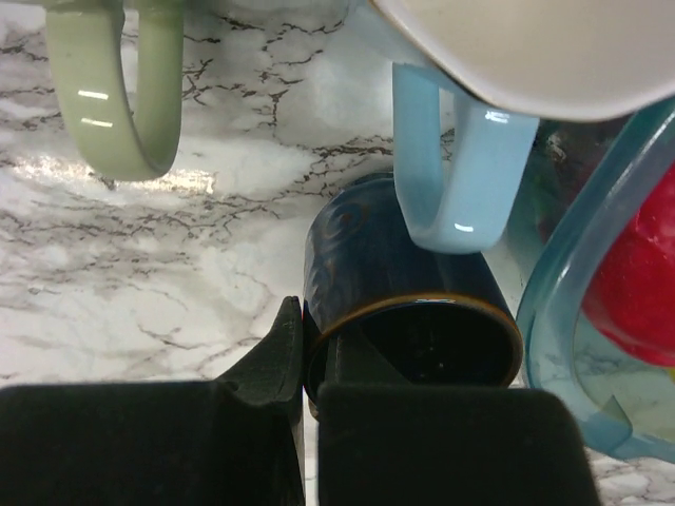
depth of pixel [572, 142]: 16.6 cm
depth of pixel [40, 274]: 18.9 cm
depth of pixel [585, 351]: 17.3 cm
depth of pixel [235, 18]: 14.9 cm
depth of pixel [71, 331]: 20.5 cm
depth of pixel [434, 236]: 8.9 cm
